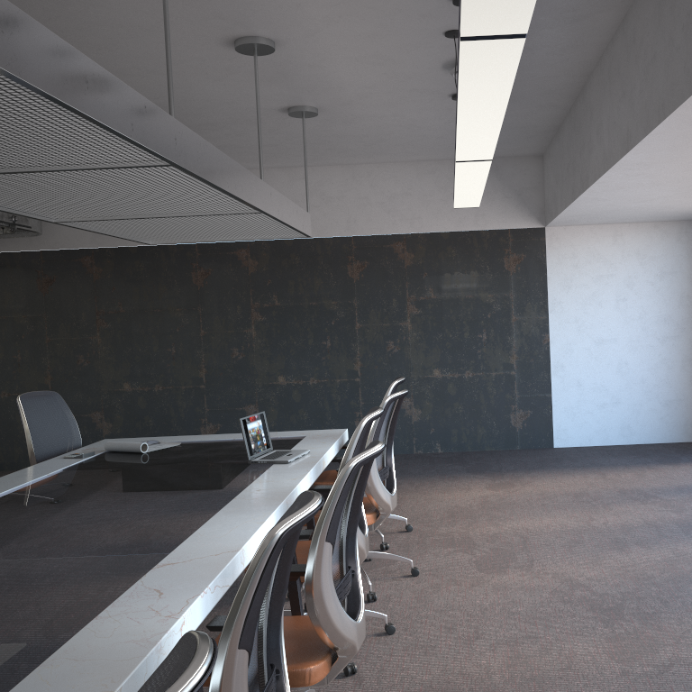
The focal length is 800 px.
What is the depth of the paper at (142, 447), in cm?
568.6
